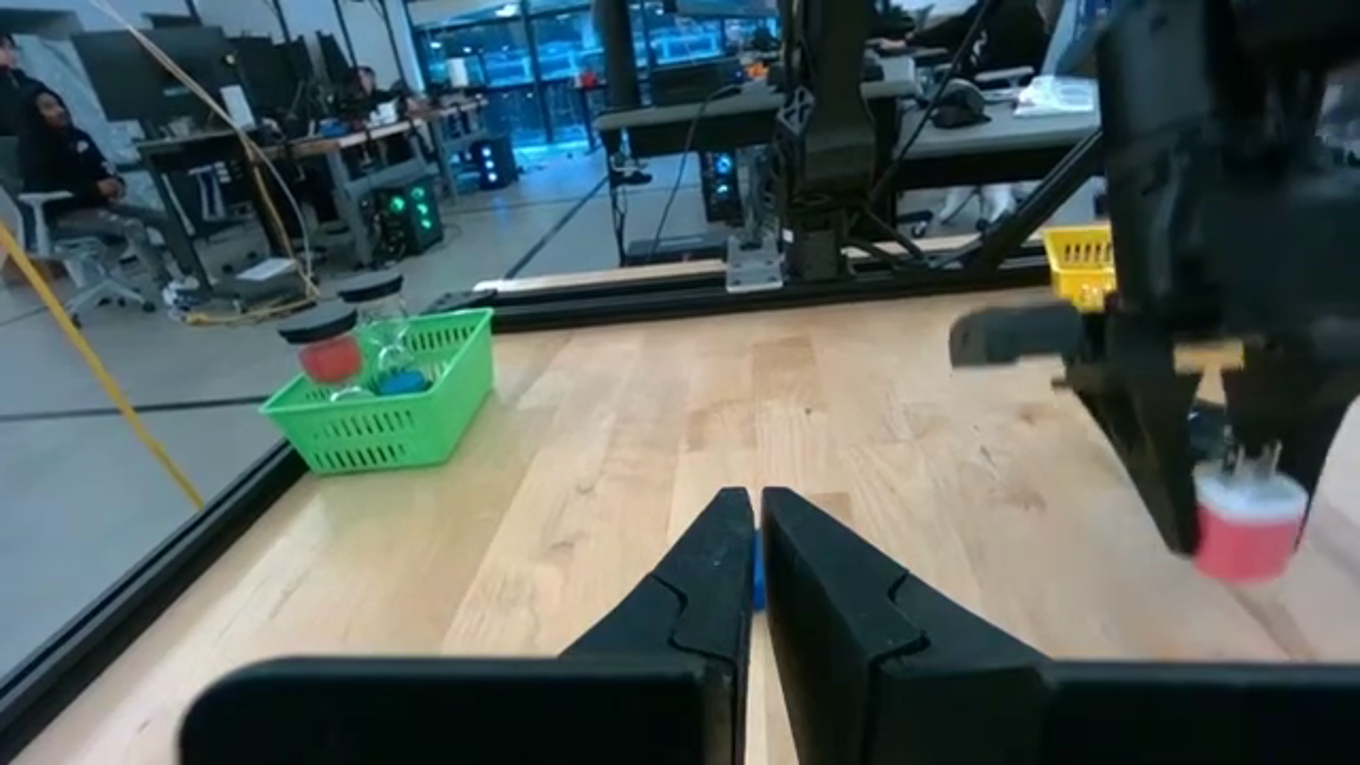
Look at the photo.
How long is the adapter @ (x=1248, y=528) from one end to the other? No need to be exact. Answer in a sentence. Measured end to end, the adapter @ (x=1248, y=528) is approximately 4 centimetres.
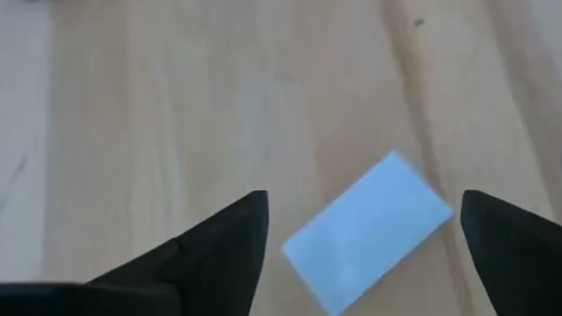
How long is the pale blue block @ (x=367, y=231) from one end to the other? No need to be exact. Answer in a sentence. Measured end to end, the pale blue block @ (x=367, y=231) is approximately 6 centimetres.
